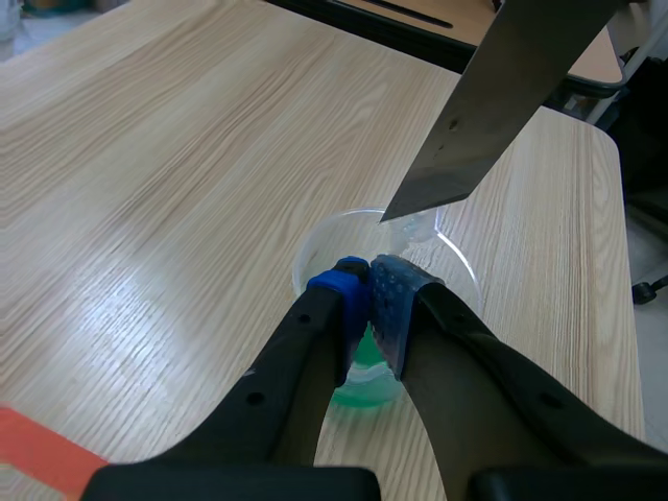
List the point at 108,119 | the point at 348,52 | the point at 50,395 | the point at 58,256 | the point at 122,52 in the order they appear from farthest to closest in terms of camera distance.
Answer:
1. the point at 348,52
2. the point at 122,52
3. the point at 108,119
4. the point at 58,256
5. the point at 50,395

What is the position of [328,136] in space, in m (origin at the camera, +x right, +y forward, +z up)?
(-0.008, 0.390, 0.116)

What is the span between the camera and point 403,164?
1.265 feet

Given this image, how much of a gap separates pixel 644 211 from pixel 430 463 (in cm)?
180.3

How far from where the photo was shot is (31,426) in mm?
210

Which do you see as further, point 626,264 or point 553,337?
point 626,264

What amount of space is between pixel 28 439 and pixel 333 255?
0.607ft

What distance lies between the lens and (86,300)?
0.256 m

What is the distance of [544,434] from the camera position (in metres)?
0.061

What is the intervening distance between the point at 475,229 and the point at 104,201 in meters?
0.294

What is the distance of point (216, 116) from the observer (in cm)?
38.1

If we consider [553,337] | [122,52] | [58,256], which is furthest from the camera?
[122,52]

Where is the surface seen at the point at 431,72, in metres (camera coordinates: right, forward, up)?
(0.115, 0.496, 0.226)

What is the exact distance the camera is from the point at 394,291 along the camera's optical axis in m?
0.112

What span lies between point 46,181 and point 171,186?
8.9 centimetres

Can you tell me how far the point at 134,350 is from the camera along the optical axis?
24.3cm

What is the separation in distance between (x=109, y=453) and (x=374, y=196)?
0.258 m

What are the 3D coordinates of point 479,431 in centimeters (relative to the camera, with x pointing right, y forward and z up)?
(2.7, 7.7, -3.3)

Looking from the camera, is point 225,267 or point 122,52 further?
point 122,52

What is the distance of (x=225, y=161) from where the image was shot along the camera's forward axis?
34.8 centimetres

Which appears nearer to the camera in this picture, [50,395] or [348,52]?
[50,395]

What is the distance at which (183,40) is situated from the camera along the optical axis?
1.465 ft

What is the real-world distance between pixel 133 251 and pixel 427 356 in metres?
0.248
